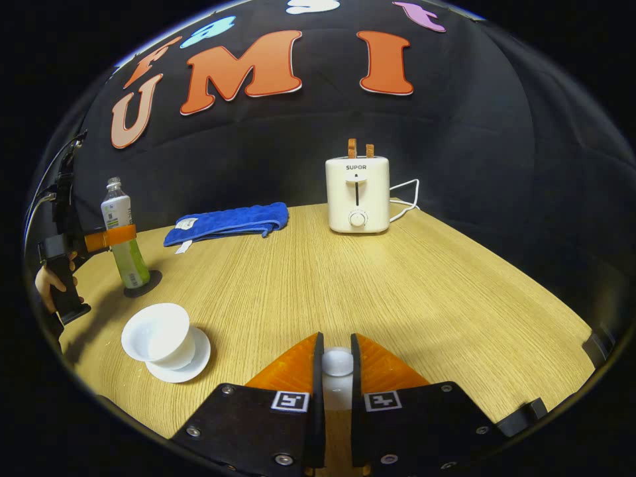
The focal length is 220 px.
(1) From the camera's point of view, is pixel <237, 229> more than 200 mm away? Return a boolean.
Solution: true
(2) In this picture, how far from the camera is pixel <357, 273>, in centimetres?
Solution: ~28.3 cm
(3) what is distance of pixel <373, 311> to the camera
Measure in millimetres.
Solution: ~206 mm
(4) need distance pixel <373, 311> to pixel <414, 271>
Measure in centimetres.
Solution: ~10.1 cm
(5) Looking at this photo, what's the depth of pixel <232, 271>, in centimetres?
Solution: ~31.5 cm
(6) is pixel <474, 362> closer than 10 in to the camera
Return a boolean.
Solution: true
